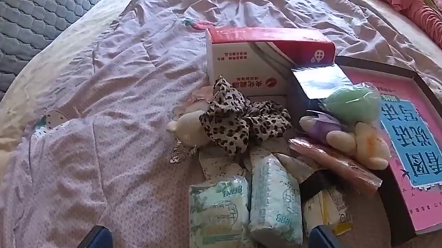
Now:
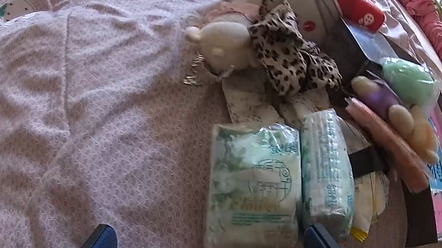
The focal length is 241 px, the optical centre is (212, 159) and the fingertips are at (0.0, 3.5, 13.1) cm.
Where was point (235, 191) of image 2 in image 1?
[202, 224]
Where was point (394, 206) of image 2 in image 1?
[369, 212]
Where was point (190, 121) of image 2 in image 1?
[180, 185]
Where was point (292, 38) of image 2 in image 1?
[232, 112]
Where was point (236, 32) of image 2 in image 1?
[194, 121]
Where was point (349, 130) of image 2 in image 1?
[295, 163]
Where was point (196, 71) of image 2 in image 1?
[178, 152]
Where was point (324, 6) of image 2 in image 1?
[275, 62]
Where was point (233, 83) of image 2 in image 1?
[208, 153]
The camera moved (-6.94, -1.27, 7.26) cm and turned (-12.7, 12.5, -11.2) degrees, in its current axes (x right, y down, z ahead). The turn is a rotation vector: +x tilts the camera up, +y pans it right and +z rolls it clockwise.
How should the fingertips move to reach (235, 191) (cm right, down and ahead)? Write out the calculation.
In image 1: (202, 224)
Lens distortion: small
Without the rotation = (202, 224) rotated by (12.7, -12.5, 11.2) degrees = (142, 162)
Shift in x = 142 − 235 = -93 px
Pixels from centre = 142 − 212 = -70 px
Depth = (focal length × move right − pixels from centre × move ahead) / shift = (241 × (-6.94) − (-70) × 7.26) / (-93) = (-1672.54 − (-508.2)) / (-93) = -1164.34 / (-93) = 12.5 cm
Right of the camera = (x − centre x) × depth / focal length = (235 − 212) × 12.5 / 241 = 1.2 cm
Down from the camera = (y − centre y) × depth / focal length = (191 − 159) × 12.5 / 241 = 1.7 cm
From the fingertips = (right, down, depth) − fingertips = (1.2, 1.7, 12.5) − (0.0, 3.5, 13.1) = (1.2, -1.8, -0.6) cm
Between the fingers? no
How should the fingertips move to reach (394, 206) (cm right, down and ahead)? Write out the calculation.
In image 1: (369, 212)
Lens distortion: too large to triangulate
Depth by eye ≈ 18.4 cm
Right of the camera ≈ 18.1 cm
Down from the camera ≈ 4.7 cm
From the fingertips = (right, down, depth) − fingertips = (18.1, 4.7, 18.4) − (0.0, 3.5, 13.1) = (18.1, 1.2, 5.3) cm
Between the fingers? no
